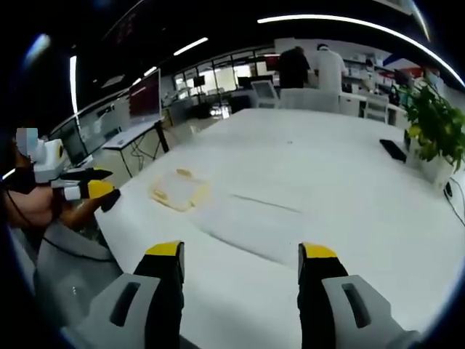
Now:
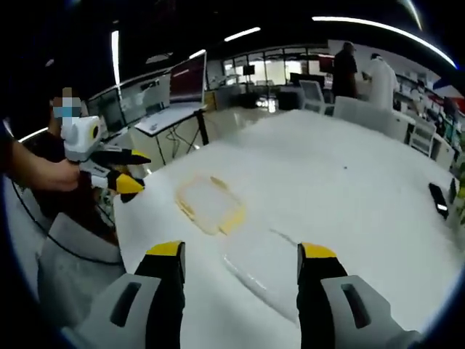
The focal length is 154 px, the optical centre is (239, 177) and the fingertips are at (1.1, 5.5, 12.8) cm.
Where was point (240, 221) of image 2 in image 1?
[206, 195]
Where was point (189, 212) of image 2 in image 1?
[163, 199]
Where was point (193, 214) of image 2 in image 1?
[166, 199]
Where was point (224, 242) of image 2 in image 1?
[195, 213]
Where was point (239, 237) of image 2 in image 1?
[207, 206]
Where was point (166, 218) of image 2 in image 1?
[144, 211]
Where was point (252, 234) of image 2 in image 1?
[218, 202]
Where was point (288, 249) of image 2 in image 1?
[251, 206]
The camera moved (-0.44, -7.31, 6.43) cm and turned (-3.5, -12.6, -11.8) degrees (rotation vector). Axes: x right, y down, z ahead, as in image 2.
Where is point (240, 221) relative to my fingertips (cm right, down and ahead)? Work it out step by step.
In image 1: (206, 195)
Lens distortion: small
Without the rotation = (206, 195) rotated by (3.5, 12.6, 11.8) degrees = (238, 182)
Disparity in y = 182 - 221 = -39 px
Pixels from centre = 182 - 177 = 5 px
Depth = (focal length * move down - pixels from centre * move ahead) / disparity = (154 * (-7.31) - 5 * 6.43) / (-39) = (-1125.74 - 32.15) / (-39) = -1157.89 / (-39) = 29.7 cm
Right of the camera ~ 0.3 cm
Down from the camera ~ 8.9 cm
From the fingertips = (right, down, depth) - fingertips = (0.3, 8.9, 29.7) - (1.1, 5.5, 12.8) = (-0.8, 3.4, 16.9) cm
Would the fingertips close on that exact spot? no
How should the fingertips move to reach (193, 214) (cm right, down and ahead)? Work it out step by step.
In image 1: (166, 199)
Lens distortion: small
Without the rotation = (166, 199) rotated by (3.5, 12.6, 11.8) degrees = (202, 177)
Disparity in y = 177 - 214 = -37 px
Pixels from centre = 177 - 177 = 0 px
Depth = (focal length * move down - pixels from centre * move ahead) / disparity = (154 * (-7.31) - 0 * 6.43) / (-37) = (-1125.74 - 0) / (-37) = -1125.74 / (-37) = 30.4 cm
Right of the camera ~ -9.5 cm
Down from the camera ~ 7.7 cm
From the fingertips = (right, down, depth) - fingertips = (-9.5, 7.7, 30.4) - (1.1, 5.5, 12.8) = (-10.6, 2.2, 17.6) cm
Would the fingertips close on that exact spot? no
